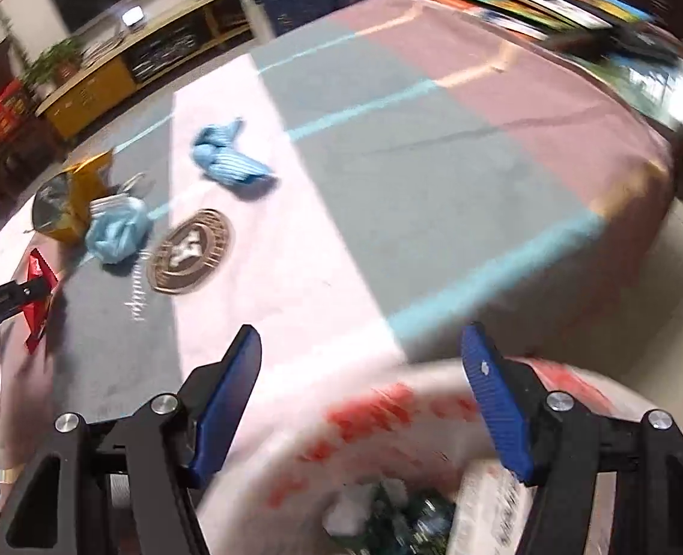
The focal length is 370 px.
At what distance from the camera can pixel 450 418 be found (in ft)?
0.62

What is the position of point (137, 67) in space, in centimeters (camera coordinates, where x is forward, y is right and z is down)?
(172.1, -126.7, -121.6)

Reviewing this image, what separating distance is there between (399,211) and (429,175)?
0.04m

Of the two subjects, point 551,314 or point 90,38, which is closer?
point 551,314

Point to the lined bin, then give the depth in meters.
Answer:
(370, 452), 0.202 meters

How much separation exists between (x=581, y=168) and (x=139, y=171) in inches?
17.79

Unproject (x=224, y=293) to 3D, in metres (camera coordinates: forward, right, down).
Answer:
(0.246, -0.080, 0.012)

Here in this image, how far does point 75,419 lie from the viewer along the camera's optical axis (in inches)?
2.65

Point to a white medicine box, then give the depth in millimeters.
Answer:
(482, 525), 205 millimeters

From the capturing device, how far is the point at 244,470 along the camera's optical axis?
16.7 cm

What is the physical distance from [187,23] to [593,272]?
238.0 cm

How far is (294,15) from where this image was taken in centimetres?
120.4

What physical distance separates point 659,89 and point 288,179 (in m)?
0.40

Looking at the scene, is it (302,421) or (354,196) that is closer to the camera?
(302,421)

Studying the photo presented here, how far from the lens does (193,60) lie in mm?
1885

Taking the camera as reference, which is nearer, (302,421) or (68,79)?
(302,421)

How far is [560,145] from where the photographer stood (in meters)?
0.23

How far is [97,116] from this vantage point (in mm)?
1783

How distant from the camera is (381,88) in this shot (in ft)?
1.10
